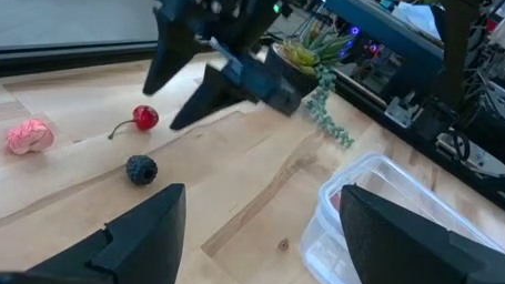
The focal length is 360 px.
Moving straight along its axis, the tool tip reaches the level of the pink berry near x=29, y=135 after 14.2 cm.
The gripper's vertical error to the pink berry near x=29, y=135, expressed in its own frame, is 3.1 cm down.
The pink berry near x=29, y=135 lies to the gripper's left.
